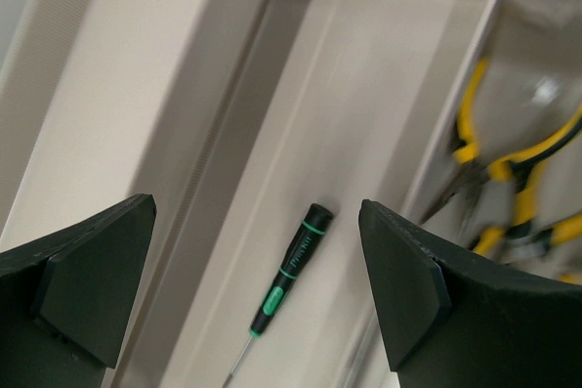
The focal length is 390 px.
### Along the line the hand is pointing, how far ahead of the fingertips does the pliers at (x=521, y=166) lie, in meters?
~0.105 m

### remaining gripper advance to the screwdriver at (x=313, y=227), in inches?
~1.7 in

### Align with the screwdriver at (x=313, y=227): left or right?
Right

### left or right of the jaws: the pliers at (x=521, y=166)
Right

